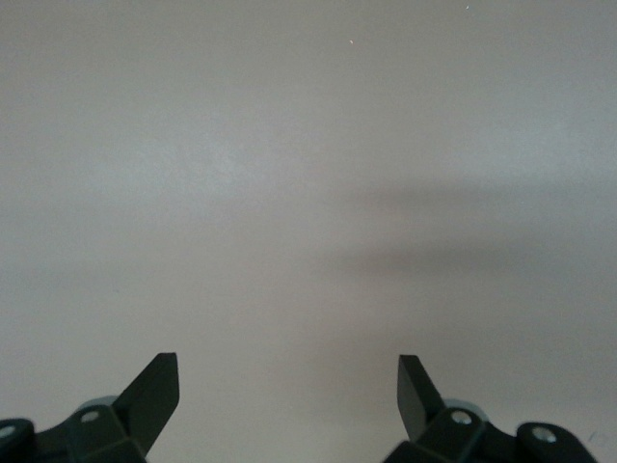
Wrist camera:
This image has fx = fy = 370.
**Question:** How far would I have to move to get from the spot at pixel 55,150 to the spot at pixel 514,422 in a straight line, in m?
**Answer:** 0.830

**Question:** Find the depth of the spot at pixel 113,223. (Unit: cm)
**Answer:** 54.3

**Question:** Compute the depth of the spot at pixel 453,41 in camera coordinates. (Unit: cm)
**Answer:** 48.4

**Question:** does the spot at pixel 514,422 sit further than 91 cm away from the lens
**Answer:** No

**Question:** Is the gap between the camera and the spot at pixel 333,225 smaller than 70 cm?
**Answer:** Yes

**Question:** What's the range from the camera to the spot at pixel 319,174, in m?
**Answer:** 0.518

